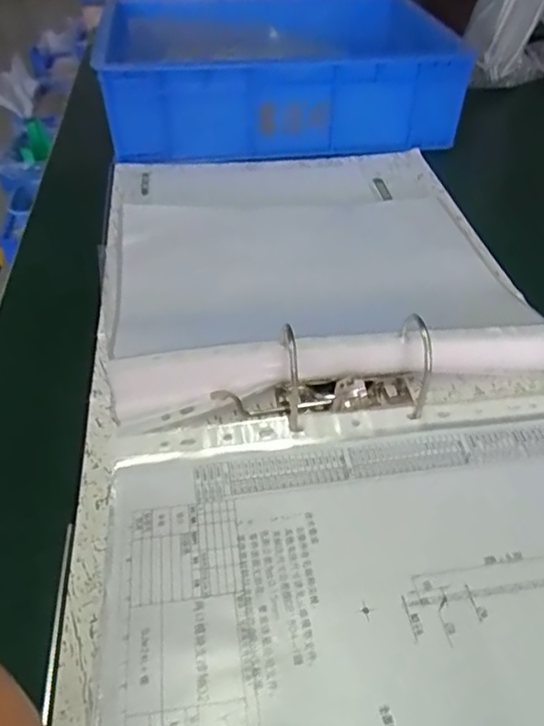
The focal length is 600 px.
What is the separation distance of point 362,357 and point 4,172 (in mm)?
1774

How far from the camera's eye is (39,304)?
85.3 centimetres

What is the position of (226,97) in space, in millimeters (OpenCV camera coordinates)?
(-47, -275, 625)

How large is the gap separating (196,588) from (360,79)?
0.555 m

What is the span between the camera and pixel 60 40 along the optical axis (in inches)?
92.84

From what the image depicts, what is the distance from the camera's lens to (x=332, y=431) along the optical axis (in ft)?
1.232

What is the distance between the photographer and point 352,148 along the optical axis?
2.250 feet

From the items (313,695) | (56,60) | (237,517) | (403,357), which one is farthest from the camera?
(56,60)

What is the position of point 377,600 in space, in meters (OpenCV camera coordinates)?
(0.053, 0.121, 0.299)

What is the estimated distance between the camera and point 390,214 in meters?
0.556

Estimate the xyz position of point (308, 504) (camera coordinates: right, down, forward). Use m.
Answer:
(0.021, 0.081, 0.341)

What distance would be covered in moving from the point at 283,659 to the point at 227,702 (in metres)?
0.032

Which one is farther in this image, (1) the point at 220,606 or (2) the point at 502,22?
(2) the point at 502,22

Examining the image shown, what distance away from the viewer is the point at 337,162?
67.2cm

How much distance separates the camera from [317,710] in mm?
262

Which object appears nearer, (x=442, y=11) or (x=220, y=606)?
(x=220, y=606)

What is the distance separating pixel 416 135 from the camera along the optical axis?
0.685 m

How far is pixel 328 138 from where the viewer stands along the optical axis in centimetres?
67.6

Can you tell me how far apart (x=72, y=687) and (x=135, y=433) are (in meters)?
0.148

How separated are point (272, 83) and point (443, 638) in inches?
21.81

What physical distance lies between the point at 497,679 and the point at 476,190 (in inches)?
30.26

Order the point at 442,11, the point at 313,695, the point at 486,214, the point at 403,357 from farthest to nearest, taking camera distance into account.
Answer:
1. the point at 442,11
2. the point at 486,214
3. the point at 403,357
4. the point at 313,695

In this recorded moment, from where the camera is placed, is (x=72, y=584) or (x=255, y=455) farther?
(x=255, y=455)
